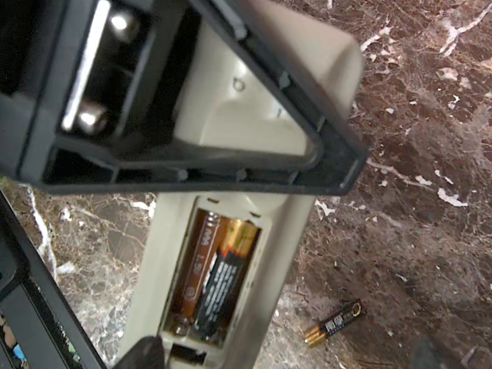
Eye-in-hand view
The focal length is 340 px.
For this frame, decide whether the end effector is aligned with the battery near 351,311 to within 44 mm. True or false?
false

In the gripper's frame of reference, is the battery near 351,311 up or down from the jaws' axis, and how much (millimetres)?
down by 94 mm

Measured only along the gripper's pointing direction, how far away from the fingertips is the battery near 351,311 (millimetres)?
94 mm

